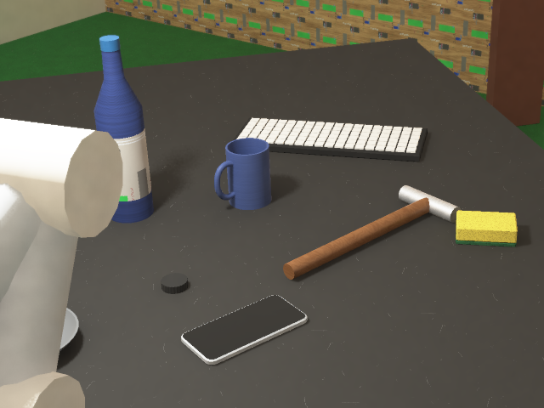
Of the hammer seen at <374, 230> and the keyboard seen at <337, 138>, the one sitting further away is the keyboard.
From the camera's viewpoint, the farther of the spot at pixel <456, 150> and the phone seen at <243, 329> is the spot at pixel <456, 150>.
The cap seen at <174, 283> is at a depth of 4.4 feet.
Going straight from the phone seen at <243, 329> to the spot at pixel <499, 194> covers 1.9 feet.
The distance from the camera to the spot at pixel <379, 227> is 4.7 feet.
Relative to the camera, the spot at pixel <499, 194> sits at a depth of 5.1 feet.
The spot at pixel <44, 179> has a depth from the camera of 2.7 feet.
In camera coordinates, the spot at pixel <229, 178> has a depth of 5.1 feet.
